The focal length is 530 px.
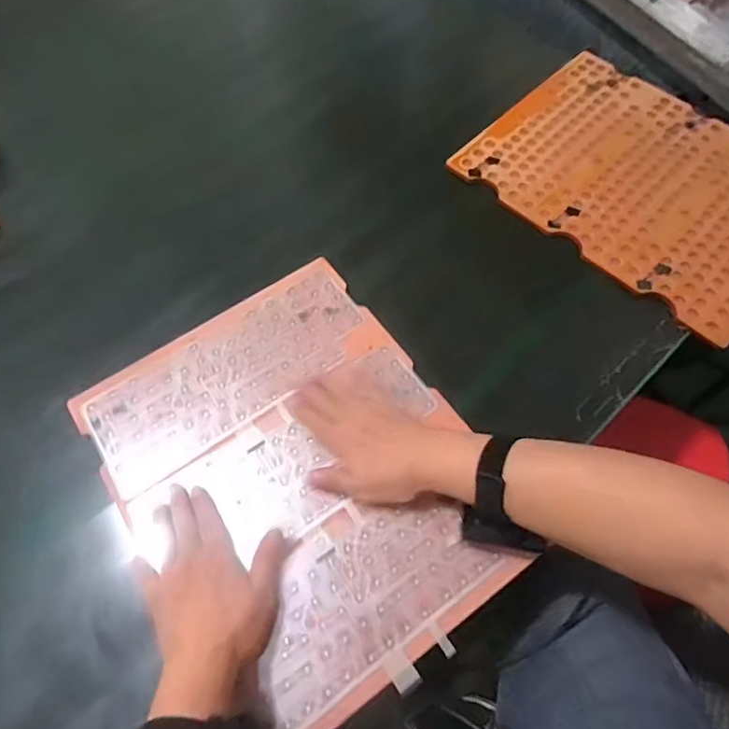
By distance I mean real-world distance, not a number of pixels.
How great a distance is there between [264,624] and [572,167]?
0.621 m

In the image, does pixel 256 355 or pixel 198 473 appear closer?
pixel 198 473

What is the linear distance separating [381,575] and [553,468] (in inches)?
7.23

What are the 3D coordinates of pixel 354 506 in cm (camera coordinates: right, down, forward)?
(-1.1, 13.1, 49.1)

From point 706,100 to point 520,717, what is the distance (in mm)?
802

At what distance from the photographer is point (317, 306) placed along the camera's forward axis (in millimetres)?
588

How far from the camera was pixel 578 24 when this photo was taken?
2.801ft

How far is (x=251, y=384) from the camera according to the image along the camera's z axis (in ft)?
1.784

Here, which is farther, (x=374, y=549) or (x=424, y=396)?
(x=424, y=396)

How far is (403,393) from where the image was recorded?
54.3 cm

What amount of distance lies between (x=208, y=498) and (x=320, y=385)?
150 mm

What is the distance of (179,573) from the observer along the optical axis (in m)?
0.446

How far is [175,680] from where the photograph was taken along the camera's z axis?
0.370 meters

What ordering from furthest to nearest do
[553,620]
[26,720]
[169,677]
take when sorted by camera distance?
[553,620], [26,720], [169,677]

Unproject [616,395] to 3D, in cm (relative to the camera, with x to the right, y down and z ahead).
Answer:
(25.5, 3.2, 55.2)

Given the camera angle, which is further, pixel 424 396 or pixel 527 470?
pixel 424 396

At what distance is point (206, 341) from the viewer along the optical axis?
1.846 feet

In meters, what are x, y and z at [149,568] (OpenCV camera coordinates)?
(-0.187, 0.177, 0.454)

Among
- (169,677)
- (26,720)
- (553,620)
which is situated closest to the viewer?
(169,677)

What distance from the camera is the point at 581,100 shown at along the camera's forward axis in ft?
2.386

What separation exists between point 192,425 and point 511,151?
0.517 meters

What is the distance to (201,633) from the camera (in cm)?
39.8

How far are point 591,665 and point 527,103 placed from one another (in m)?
0.673
